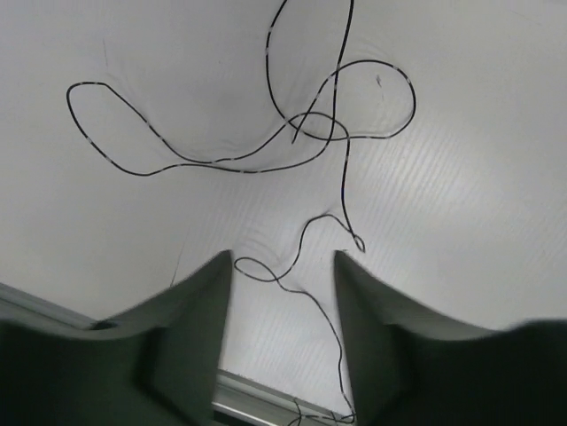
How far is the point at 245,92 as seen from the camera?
23.4cm

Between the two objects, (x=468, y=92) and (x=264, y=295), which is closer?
(x=468, y=92)

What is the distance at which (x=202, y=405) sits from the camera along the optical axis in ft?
0.311

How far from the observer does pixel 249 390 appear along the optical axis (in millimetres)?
321

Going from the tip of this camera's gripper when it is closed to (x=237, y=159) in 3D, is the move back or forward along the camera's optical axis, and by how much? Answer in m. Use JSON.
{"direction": "forward", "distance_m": 0.097}

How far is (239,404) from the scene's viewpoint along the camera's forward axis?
0.324m

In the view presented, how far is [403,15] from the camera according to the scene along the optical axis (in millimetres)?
210

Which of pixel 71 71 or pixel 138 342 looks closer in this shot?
pixel 138 342

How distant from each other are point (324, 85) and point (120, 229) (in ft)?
0.628

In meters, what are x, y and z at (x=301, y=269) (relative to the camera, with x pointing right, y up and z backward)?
(0.013, -0.040, -0.274)

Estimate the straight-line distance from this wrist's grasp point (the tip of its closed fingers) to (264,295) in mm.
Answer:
144

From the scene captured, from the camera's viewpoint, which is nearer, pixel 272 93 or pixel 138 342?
pixel 138 342

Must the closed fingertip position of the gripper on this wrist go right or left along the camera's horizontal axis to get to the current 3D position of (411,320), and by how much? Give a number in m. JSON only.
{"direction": "right", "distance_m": 0.029}

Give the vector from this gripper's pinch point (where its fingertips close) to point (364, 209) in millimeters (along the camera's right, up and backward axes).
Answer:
(59, 24, -103)

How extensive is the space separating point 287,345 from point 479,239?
176 millimetres

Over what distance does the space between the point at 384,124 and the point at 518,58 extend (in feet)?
0.290

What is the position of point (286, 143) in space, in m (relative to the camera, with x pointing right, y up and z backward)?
(0.001, 0.052, -0.242)

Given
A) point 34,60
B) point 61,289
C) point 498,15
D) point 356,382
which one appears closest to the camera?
point 356,382

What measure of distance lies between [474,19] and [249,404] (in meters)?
0.349

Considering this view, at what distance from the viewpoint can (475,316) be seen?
0.901ft

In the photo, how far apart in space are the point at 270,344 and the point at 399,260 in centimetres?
13.2

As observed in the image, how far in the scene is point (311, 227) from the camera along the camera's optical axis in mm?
261

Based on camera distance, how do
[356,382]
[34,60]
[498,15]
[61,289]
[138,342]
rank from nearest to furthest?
[138,342]
[356,382]
[498,15]
[34,60]
[61,289]

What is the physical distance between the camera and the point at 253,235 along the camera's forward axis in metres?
0.268

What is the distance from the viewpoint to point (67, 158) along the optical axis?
0.261 metres

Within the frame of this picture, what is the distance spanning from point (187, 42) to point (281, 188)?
0.378 ft

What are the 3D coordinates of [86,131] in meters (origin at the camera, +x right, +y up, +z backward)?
(-0.146, 0.064, -0.253)
